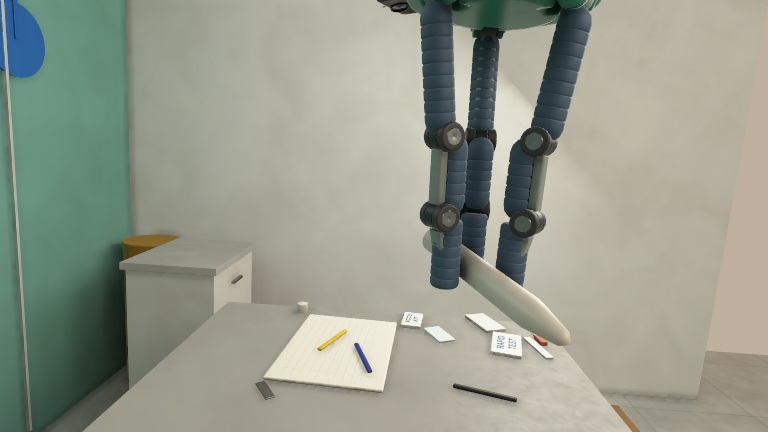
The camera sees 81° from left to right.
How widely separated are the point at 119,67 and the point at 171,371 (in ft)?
6.132

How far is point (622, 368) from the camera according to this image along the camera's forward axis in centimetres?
241.2

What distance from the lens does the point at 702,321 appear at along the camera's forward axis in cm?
235.7

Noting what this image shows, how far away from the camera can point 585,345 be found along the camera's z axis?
240.1 centimetres

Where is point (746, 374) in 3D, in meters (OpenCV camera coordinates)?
(2.228, 0.974, 2.757)

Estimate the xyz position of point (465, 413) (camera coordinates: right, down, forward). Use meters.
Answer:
(0.154, 0.374, 0.849)

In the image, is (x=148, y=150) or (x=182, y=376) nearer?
(x=182, y=376)

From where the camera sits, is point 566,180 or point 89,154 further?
point 566,180

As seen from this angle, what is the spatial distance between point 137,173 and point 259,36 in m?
0.958

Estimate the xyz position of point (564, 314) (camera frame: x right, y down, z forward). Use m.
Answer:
(0.958, 0.523, 2.380)

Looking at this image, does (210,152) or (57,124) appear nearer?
(57,124)

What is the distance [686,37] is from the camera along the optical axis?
2151 mm

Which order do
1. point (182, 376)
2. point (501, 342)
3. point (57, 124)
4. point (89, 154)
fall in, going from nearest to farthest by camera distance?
point (182, 376)
point (501, 342)
point (57, 124)
point (89, 154)

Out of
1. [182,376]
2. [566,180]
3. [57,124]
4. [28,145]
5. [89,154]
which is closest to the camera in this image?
[182,376]

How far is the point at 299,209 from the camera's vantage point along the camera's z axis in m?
2.349

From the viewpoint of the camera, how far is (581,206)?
229.1 cm

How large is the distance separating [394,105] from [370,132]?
18.0 centimetres

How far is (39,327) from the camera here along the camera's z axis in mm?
1814

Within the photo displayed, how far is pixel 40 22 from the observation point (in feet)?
5.650

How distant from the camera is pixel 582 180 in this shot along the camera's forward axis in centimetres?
227.1

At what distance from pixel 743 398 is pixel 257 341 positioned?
2.755 m

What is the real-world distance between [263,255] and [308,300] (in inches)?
13.43

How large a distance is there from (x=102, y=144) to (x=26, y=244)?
60.3cm
